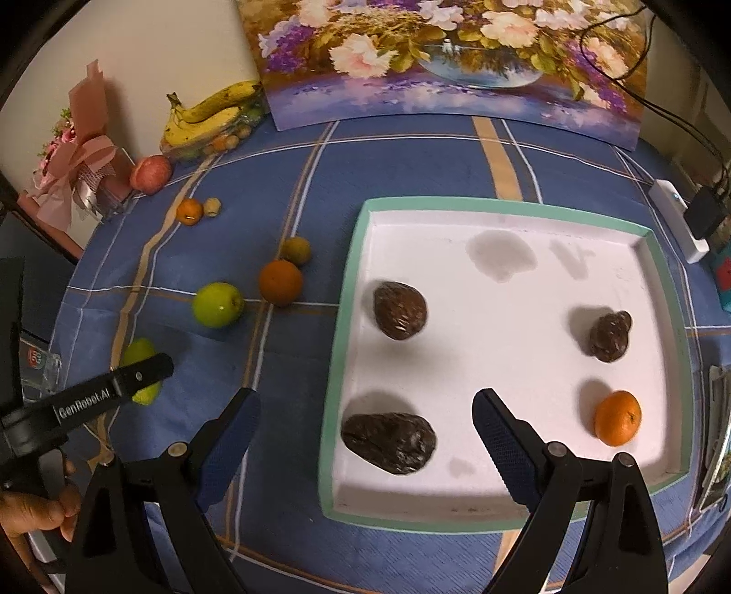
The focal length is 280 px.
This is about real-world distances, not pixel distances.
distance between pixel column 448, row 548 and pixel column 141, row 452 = 29 cm
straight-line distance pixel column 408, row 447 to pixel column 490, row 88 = 41 cm
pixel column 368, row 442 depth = 15 cm
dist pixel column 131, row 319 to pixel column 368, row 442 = 32 cm
